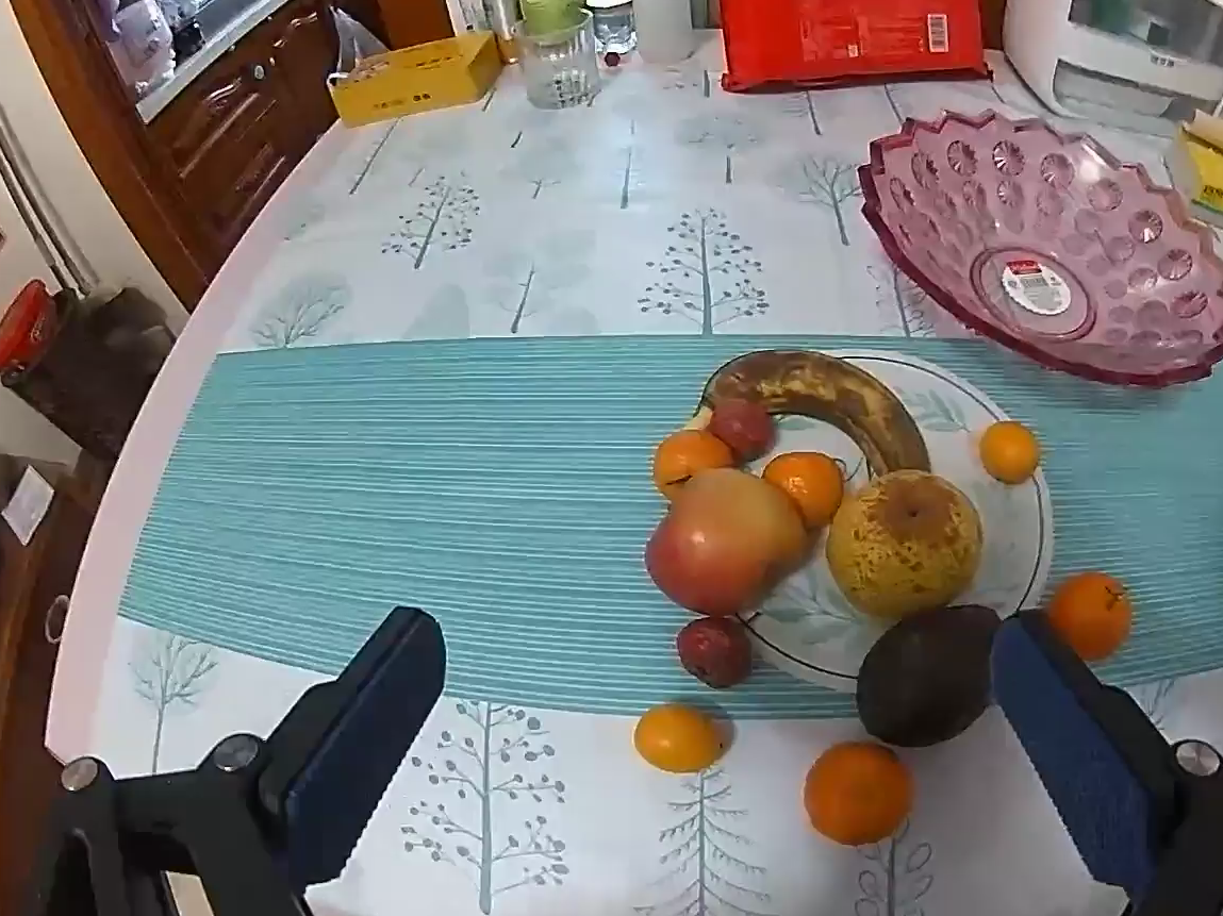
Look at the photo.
If this photo were flipped top-to-bottom, on which side would the white plate at pixel [806, 628] appear, right or left? right
If the image were mistakenly rotated a full 360 degrees, which side of centre would the white plate at pixel [806, 628] land on, left or right? right
